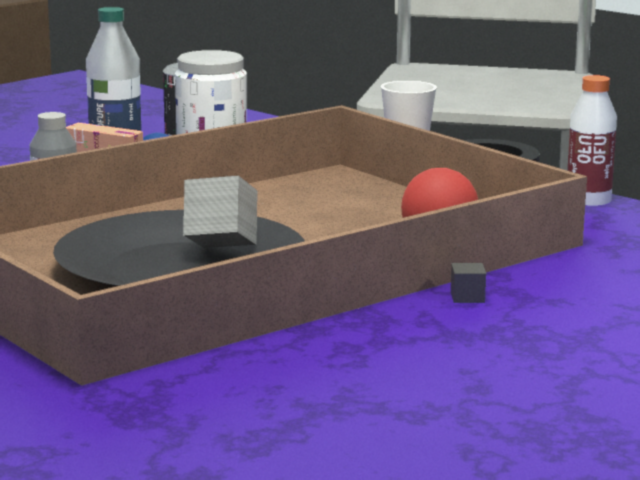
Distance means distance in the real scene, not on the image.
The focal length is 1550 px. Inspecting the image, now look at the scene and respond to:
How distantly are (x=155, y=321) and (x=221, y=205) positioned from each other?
25.4 cm

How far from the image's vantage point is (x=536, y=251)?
157.8cm

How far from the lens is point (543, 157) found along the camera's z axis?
4.376m

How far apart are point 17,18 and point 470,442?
2.054 metres

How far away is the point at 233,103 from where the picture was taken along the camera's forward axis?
183.4 centimetres

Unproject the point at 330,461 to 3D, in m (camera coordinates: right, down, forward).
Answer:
(0.008, 0.163, 1.137)

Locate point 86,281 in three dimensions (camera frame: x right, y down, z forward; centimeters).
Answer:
(-22.6, 4.0, 149.7)

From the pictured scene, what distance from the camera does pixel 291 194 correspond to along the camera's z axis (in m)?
1.783

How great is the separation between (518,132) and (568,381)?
3418 millimetres

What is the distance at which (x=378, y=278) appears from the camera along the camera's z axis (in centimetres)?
144.7

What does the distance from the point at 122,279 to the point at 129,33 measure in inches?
187.00

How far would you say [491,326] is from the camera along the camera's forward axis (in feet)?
4.588

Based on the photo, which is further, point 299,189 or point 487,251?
point 299,189

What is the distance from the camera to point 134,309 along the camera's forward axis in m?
1.280

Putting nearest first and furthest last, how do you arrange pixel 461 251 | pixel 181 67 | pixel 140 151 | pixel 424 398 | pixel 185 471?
pixel 185 471, pixel 424 398, pixel 461 251, pixel 140 151, pixel 181 67

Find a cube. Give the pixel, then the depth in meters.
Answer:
[468,282], 1.449 meters

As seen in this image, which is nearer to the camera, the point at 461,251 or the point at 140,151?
the point at 461,251

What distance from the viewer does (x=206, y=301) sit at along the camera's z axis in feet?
4.349
